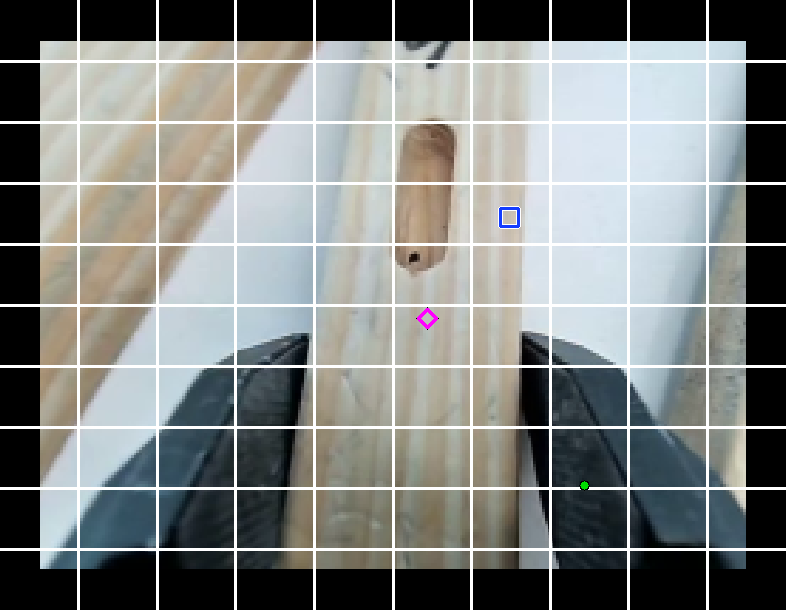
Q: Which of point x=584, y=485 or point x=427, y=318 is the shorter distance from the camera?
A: Looks like point x=584, y=485.
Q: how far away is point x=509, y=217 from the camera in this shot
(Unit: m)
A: The camera is 0.093 meters from point x=509, y=217.
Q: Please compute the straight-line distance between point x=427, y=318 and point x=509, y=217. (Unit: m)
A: Estimated: 0.029 meters.
